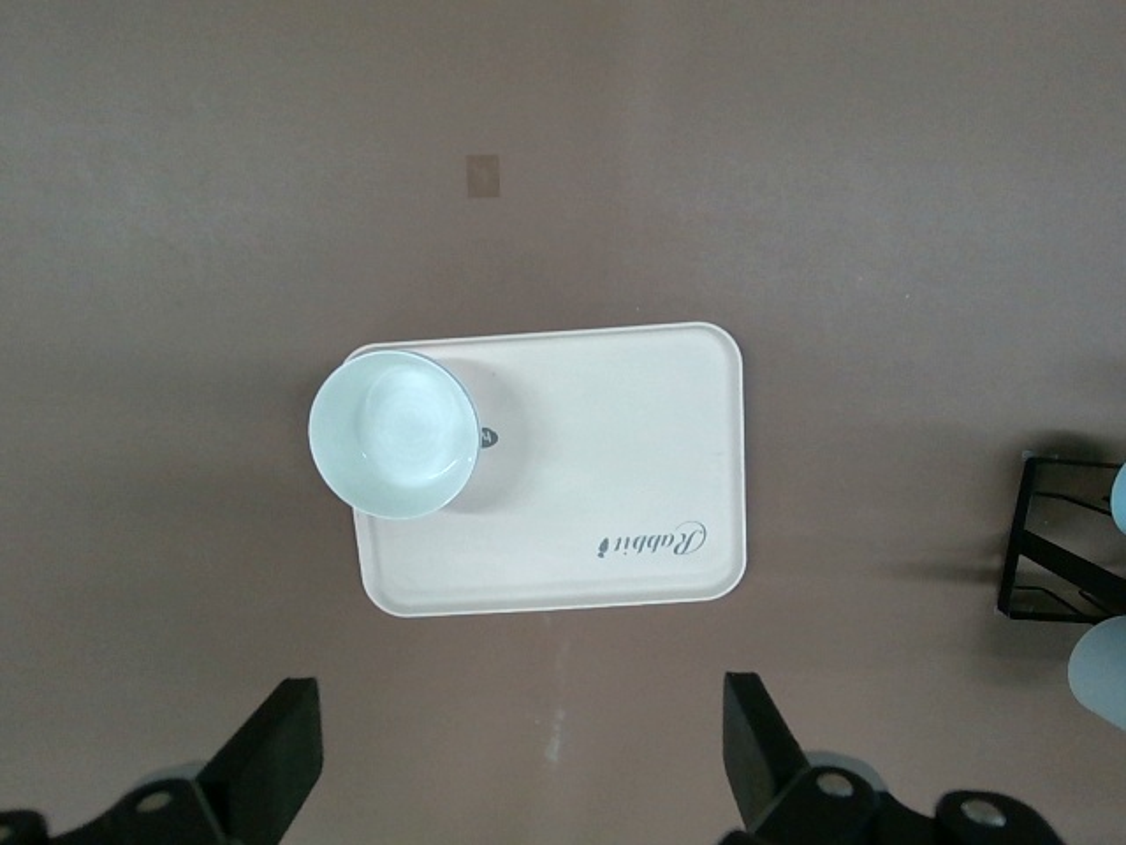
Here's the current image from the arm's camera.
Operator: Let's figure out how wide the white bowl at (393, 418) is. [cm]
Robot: about 11.9 centimeters
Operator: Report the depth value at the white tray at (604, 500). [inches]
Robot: about 21.3 inches
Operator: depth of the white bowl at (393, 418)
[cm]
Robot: about 52.0 centimeters
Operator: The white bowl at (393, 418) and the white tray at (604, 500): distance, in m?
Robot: about 0.176 meters
